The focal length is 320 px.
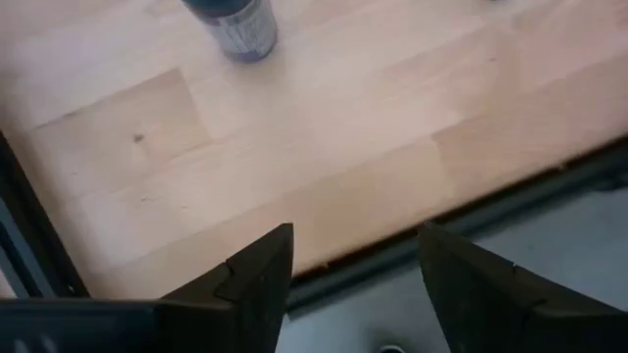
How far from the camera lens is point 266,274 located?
0.254 ft

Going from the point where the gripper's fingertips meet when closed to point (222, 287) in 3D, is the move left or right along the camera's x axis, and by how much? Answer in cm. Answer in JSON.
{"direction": "left", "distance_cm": 2.9}

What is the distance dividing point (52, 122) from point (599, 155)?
354 millimetres

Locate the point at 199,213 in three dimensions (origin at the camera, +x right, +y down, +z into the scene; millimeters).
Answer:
(-75, 21, 202)

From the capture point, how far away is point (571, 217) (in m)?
0.216

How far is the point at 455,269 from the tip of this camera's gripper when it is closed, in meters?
0.042

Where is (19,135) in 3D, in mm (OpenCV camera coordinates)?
(-180, -27, 190)

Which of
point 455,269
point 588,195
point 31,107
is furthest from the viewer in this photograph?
point 588,195

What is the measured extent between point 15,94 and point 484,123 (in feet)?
0.952

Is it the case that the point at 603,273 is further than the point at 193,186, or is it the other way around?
the point at 603,273

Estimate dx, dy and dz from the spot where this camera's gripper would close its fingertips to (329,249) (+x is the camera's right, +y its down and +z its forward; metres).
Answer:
(-0.002, 0.027, 0.102)

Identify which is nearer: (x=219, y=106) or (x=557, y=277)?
(x=219, y=106)

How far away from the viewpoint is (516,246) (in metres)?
0.217

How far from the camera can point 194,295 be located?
0.060 m

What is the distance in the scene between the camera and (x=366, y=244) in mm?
213

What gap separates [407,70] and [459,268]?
6.21 inches

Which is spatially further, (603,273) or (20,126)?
(603,273)

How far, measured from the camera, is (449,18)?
0.650 feet

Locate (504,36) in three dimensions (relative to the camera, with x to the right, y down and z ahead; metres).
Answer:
(0.120, -0.092, 0.201)

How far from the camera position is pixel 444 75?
202mm

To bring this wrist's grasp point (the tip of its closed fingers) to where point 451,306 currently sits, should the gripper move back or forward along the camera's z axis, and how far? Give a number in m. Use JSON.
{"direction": "back", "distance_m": 0.034}

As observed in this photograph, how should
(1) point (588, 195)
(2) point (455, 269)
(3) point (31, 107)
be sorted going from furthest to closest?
(1) point (588, 195) → (3) point (31, 107) → (2) point (455, 269)

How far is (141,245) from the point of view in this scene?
0.202m

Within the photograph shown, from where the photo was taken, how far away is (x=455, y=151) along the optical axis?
0.684 ft

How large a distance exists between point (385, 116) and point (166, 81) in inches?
5.39

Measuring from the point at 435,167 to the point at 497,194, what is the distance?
0.049 meters

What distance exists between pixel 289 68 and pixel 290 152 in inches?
2.04
